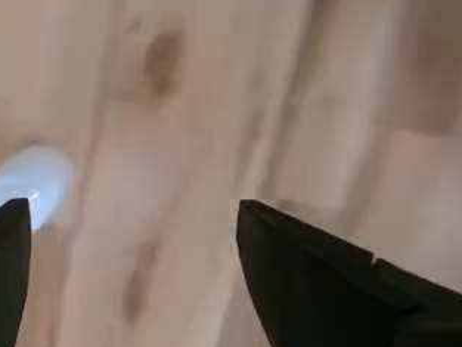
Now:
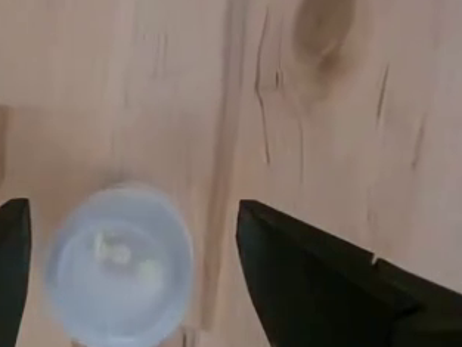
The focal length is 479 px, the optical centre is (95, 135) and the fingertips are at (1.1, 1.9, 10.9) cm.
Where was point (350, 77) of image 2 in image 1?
[172, 96]
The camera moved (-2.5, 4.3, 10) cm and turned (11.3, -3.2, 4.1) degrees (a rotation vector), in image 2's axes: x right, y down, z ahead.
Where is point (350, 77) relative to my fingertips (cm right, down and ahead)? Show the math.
Same point in image 1: (172, 96)
Lens distortion: small
Corrected for the turn = (172, 96) rotated by (-11.3, 3.2, -4.1) degrees = (200, 184)
Parallax in x = 200 − 350 = -150 px
Pixels from centre = 200 − 95 = 105 px
Depth = (focal length × move right − pixels from centre × move ahead) ÷ parallax = (479 × (-2.5) − 105 × 10) ÷ (-150) = (-1197.5 − 1050) ÷ (-150) = -2247.5 ÷ (-150) = 15.0 cm
Right of the camera = (x − centre x) × depth ÷ focal length = (350 − 95) × 15.0 ÷ 479 = 8.0 cm
Down from the camera = (y − centre y) × depth ÷ focal length = (77 − 135) × 15.0 ÷ 479 = -1.8 cm
Offset = (right, down, depth) − fingertips = (8.0, -1.8, 15.0) − (1.1, 1.9, 10.9) = (6.9, -3.7, 4.1) cm
Would the fingertips close on that exact spot? no
